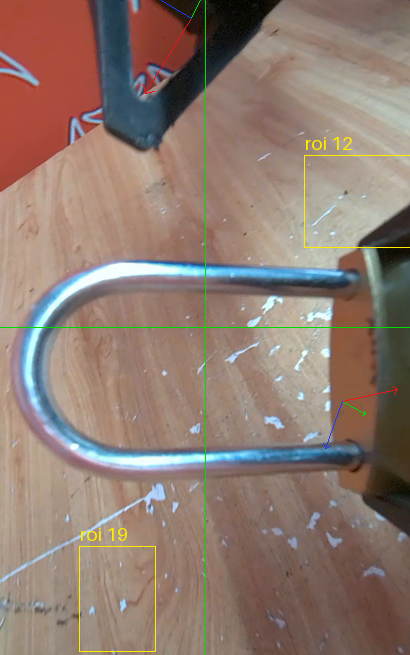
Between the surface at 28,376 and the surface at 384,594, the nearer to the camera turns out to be the surface at 28,376.
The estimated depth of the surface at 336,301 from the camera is 93mm.
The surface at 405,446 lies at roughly 72mm from the camera.
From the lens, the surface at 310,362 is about 218mm away.
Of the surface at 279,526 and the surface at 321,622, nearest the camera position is the surface at 321,622.
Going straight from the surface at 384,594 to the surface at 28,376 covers 162mm.
